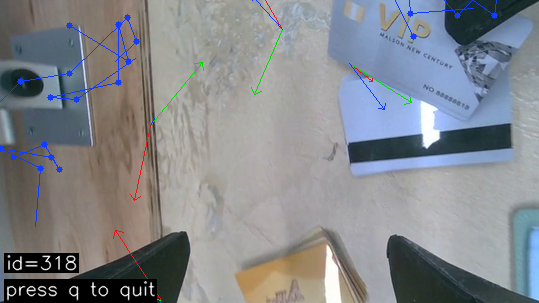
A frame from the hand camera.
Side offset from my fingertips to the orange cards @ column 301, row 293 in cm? right 0.5 cm
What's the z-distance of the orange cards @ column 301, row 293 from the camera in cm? 23.8 cm
